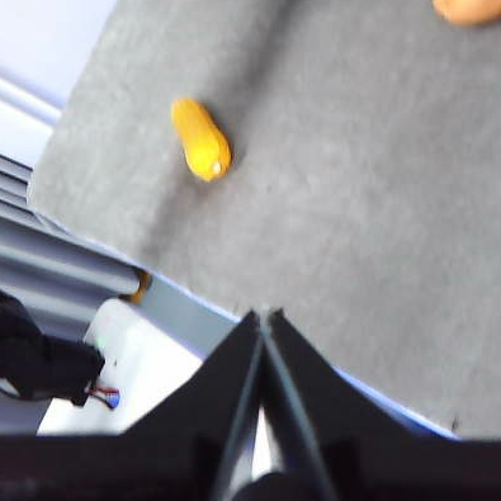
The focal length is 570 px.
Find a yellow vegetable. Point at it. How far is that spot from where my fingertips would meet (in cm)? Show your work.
Where the fingertips would meet: pixel (268, 323), depth ~ 13.4 cm
Yellow vegetable: pixel (199, 137), depth ~ 57.7 cm
Forward = object depth - fingertip depth = 57.7 - 13.4 = 44.3 cm
Right of the fingertips ~ -7.0 cm
Down from the fingertips ~ -10.2 cm
Total distance = sqrt(forward**2 + right**2 + down**2) = sqrt(44.3**2 + (-7.0)**2 + (-10.2)**2) = 46.0 cm
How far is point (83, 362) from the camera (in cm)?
60.0
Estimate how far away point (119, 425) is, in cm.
56.4
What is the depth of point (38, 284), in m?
1.638
